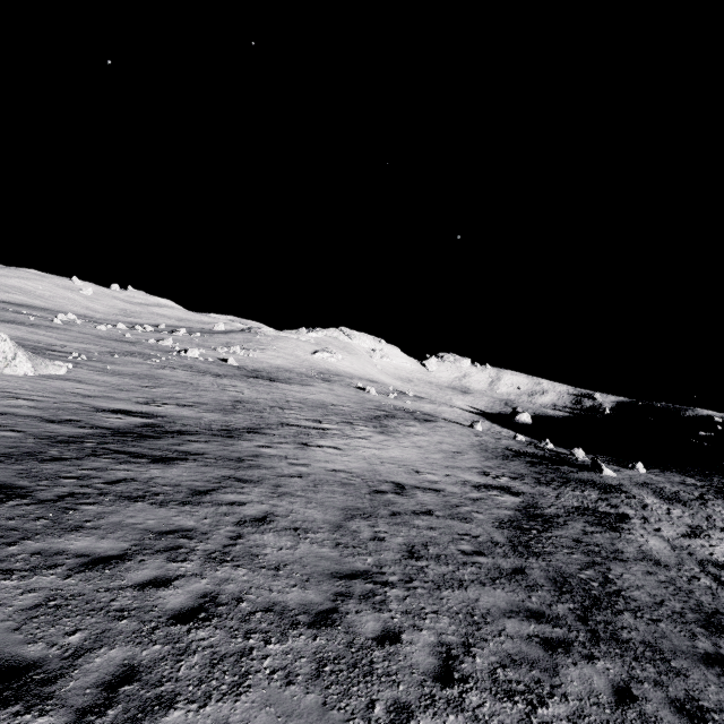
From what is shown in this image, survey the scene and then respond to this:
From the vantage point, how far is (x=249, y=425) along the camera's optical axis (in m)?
21.2

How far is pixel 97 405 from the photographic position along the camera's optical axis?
1780cm

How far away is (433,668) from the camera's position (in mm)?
5754

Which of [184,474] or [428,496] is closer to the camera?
[184,474]

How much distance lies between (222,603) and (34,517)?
14.9 feet

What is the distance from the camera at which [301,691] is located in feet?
15.6

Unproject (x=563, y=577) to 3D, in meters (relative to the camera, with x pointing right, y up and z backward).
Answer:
(5.89, -6.29, -10.56)

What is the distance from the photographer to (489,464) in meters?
27.0

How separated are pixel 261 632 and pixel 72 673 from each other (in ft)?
7.78

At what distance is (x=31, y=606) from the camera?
5125mm

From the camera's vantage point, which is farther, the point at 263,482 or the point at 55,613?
the point at 263,482

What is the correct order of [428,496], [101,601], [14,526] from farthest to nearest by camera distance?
[428,496] > [14,526] > [101,601]

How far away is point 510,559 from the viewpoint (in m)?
11.0

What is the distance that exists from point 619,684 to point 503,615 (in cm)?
205

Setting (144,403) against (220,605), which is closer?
(220,605)

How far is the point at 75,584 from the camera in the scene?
5762 mm

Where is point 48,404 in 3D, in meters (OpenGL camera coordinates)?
(-13.80, -1.86, -15.91)

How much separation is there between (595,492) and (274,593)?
2420cm

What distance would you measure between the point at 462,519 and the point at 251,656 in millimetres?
10001

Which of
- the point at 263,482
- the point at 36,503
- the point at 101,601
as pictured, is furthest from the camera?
the point at 263,482

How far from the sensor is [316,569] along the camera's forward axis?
7.91 metres

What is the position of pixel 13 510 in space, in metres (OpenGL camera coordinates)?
(-7.13, -3.04, -7.39)

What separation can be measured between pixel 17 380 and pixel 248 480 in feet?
50.9
